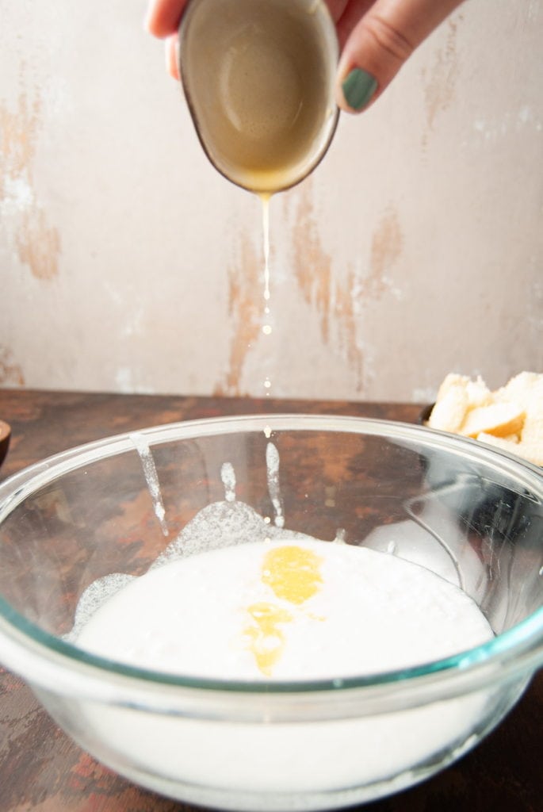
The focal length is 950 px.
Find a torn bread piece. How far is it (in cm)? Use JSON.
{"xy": [494, 419], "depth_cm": 57.0}
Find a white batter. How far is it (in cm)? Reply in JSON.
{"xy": [284, 613], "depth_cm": 39.8}
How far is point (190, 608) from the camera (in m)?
0.403
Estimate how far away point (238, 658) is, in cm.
36.3
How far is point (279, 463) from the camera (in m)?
0.482
